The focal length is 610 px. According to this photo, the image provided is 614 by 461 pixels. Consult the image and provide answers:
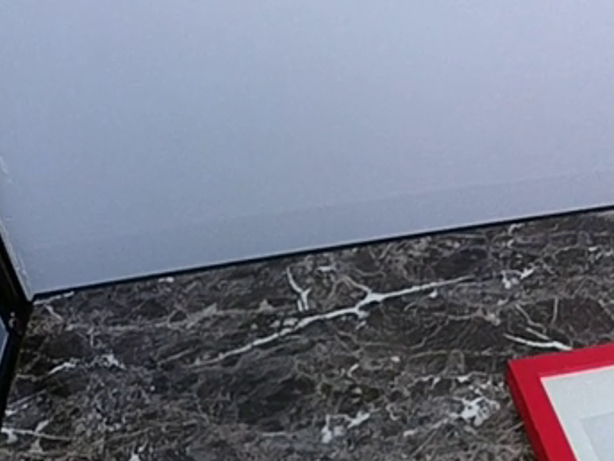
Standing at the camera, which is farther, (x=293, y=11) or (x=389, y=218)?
(x=389, y=218)

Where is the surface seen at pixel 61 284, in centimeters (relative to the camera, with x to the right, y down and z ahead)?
(-28.3, 6.0, 66.5)

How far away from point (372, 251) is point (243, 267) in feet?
0.452

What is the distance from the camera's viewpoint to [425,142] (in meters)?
0.646

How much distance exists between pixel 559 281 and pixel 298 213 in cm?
28.5

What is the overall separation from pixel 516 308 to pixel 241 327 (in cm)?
26.1

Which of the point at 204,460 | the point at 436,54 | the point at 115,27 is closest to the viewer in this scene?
the point at 204,460

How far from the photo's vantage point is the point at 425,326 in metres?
0.547

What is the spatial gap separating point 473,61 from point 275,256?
0.304m

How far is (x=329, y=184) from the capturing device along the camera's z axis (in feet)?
2.151

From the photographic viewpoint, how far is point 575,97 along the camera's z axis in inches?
25.33

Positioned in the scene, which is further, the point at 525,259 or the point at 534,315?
the point at 525,259

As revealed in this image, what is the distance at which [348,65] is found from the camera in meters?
0.590

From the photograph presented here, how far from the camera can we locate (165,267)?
0.675m

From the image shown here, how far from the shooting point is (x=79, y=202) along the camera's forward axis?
618 mm

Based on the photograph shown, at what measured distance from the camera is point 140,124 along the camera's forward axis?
0.588 metres

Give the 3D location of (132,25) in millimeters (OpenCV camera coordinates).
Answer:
(-161, -193, 537)

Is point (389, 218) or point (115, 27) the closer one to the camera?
point (115, 27)

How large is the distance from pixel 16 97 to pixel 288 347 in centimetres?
35.9

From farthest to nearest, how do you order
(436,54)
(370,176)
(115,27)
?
1. (370,176)
2. (436,54)
3. (115,27)

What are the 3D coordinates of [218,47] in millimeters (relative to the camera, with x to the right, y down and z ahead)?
(-83, -174, 561)

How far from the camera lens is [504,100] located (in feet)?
2.081

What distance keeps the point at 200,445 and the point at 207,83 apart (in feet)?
1.100
